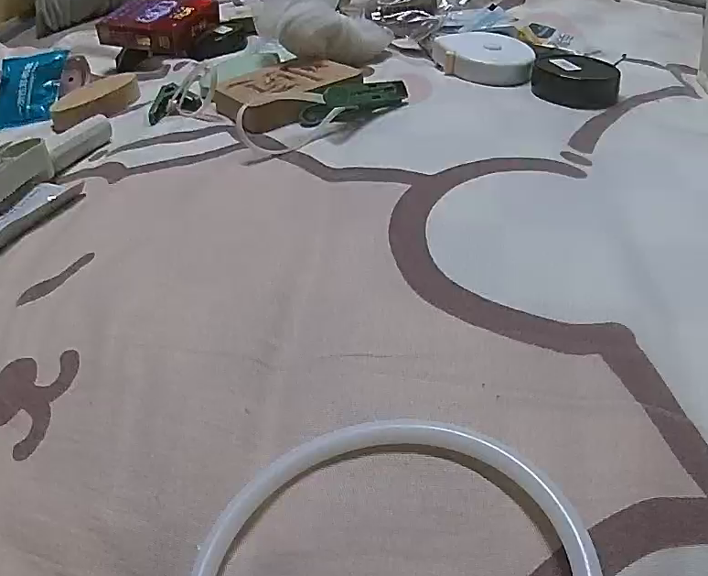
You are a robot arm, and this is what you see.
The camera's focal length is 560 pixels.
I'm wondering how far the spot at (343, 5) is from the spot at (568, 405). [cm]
Roughly 38.2 centimeters

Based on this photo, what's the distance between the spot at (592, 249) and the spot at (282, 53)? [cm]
Roughly 26.6 centimeters

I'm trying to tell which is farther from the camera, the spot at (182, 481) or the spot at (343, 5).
The spot at (343, 5)

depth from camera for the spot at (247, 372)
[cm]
Roughly 14.2 centimeters

